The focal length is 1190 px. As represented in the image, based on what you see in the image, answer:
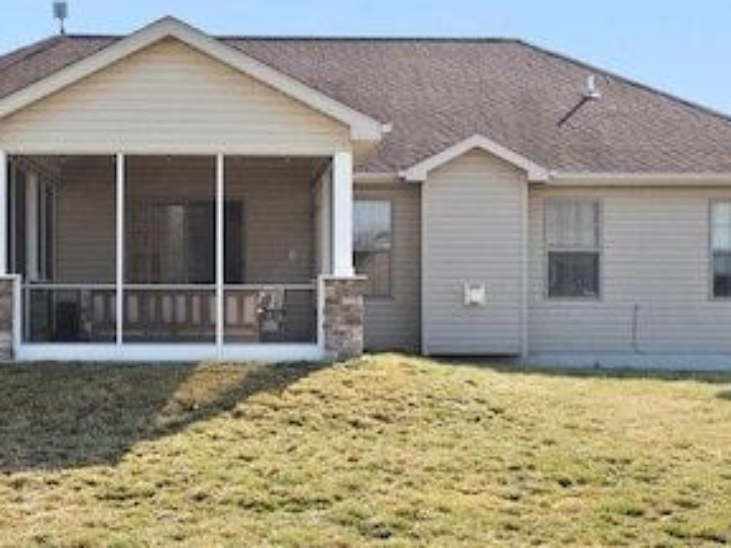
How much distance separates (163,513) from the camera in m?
9.36

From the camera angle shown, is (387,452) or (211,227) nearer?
(387,452)

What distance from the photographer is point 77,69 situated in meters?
14.1

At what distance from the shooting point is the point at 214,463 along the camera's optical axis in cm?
1064

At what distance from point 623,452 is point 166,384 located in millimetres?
4949

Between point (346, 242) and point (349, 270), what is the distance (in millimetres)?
374

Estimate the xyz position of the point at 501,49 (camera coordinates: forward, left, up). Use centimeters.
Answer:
(2306, -260, 433)

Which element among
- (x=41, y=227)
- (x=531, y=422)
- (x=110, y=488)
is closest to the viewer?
(x=110, y=488)

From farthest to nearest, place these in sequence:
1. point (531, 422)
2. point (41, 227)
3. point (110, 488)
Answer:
point (41, 227)
point (531, 422)
point (110, 488)

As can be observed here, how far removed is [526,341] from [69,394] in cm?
789

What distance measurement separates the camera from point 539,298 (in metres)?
18.5

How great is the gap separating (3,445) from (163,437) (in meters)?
1.52

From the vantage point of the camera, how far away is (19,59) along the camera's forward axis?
21.0m

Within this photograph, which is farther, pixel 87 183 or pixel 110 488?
pixel 87 183

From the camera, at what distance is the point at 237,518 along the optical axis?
9272 millimetres

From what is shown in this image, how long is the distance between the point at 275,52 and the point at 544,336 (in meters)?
7.73

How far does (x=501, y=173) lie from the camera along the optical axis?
1774 centimetres

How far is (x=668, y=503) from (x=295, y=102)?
6.97m

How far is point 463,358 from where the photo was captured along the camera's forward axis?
1794 cm

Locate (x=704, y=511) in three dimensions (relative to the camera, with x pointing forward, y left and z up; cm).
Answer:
(980, -266, -187)

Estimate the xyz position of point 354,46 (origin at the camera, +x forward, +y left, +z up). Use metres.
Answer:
(22.74, 0.22, 4.36)

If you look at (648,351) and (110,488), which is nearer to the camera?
(110,488)

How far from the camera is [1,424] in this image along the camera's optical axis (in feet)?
39.2
